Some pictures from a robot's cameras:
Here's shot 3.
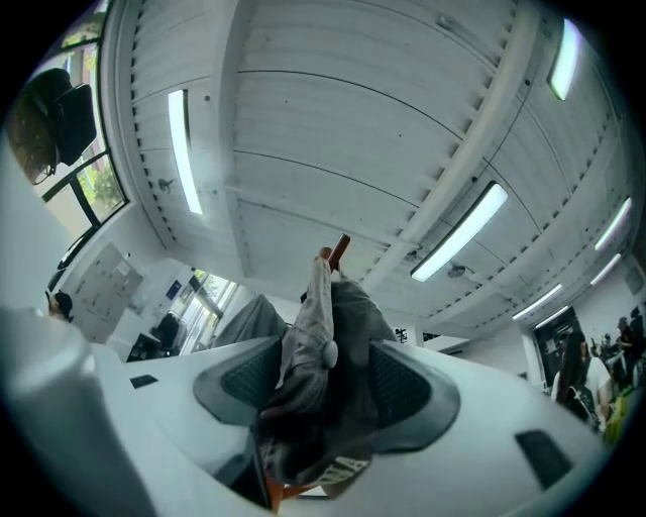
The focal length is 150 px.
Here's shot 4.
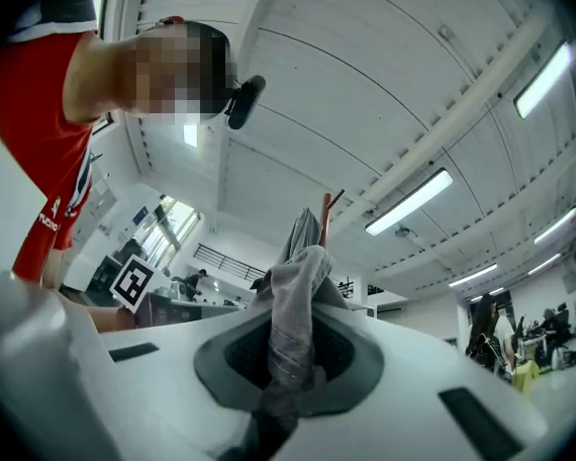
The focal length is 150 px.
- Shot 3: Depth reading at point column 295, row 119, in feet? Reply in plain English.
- The distance between the lens and point column 295, row 119 is 3.1 ft.
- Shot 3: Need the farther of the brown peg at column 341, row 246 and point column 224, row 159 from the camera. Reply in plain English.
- Of the brown peg at column 341, row 246 and point column 224, row 159, the one sitting further away is point column 224, row 159.
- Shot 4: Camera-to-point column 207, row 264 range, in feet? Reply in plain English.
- Point column 207, row 264 is at a depth of 26.7 ft.
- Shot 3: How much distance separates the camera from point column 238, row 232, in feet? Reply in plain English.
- Point column 238, row 232 lies at roughly 6.1 ft from the camera.
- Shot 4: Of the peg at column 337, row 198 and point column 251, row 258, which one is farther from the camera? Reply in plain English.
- Depth comparison of point column 251, row 258 and the peg at column 337, row 198: the farther is point column 251, row 258.
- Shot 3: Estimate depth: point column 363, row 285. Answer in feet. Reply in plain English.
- Point column 363, row 285 lies at roughly 7.2 ft from the camera.
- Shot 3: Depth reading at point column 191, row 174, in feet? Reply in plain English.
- Relative to the camera, point column 191, row 174 sits at a depth of 3.3 ft.
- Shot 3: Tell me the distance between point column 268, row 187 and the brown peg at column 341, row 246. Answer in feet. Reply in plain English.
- Taking depth into account, point column 268, row 187 and the brown peg at column 341, row 246 are 5.1 ft apart.
